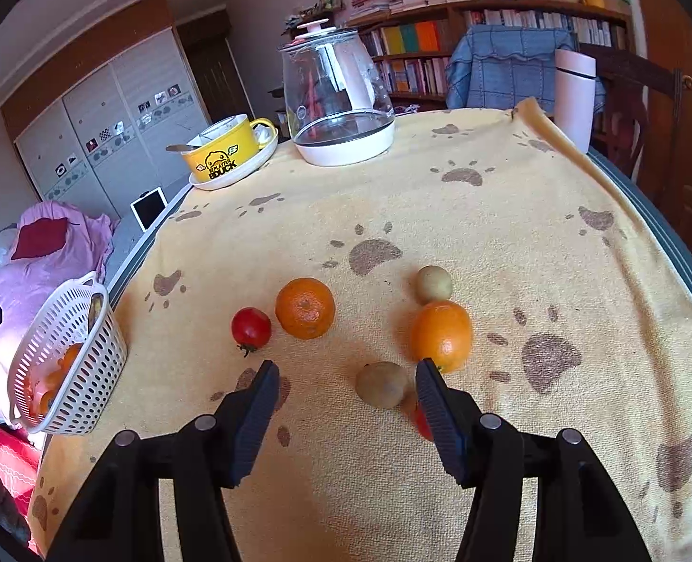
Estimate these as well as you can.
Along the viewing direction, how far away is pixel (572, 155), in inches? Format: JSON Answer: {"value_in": 11.1}
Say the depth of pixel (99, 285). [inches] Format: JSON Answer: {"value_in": 8.1}
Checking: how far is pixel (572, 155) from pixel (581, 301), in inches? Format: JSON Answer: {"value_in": 10.3}
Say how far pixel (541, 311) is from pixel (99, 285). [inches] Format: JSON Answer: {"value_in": 14.7}
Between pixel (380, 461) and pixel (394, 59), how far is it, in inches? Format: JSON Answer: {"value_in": 75.9}
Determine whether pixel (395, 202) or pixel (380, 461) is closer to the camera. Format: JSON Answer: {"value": "pixel (380, 461)"}
